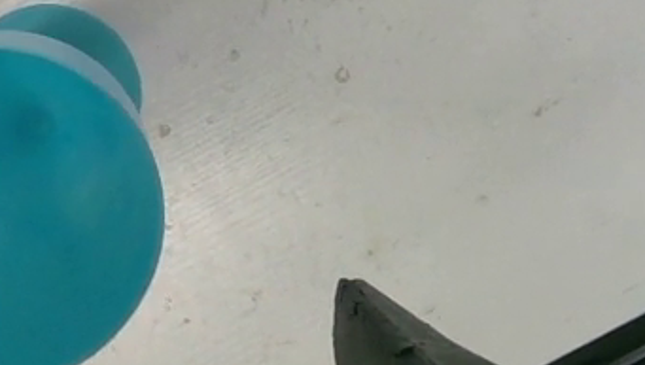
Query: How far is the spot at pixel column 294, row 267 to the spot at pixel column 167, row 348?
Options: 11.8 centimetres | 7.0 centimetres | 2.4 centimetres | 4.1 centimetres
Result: 7.0 centimetres
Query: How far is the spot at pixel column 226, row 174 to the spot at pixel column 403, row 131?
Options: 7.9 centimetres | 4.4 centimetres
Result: 7.9 centimetres
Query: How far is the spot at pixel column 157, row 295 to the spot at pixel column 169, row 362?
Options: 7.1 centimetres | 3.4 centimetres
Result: 3.4 centimetres
